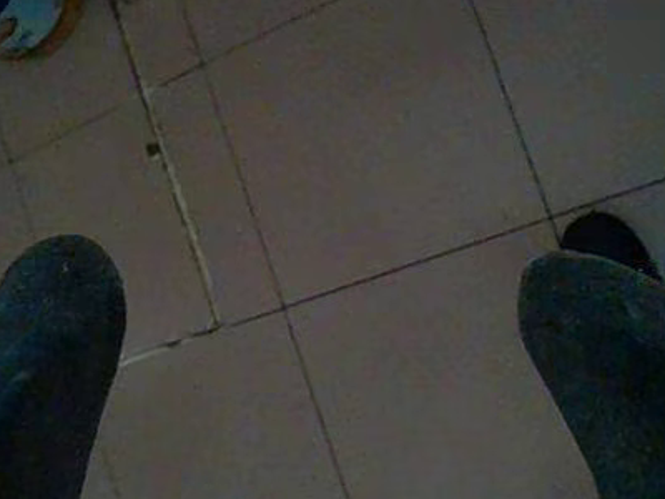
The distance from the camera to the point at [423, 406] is 0.732 metres.
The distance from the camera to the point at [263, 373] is 0.779 metres.
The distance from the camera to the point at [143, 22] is 0.790 metres.
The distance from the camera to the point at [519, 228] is 0.693 metres.
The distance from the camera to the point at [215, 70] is 0.772 metres.
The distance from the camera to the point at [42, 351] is 0.069 metres.
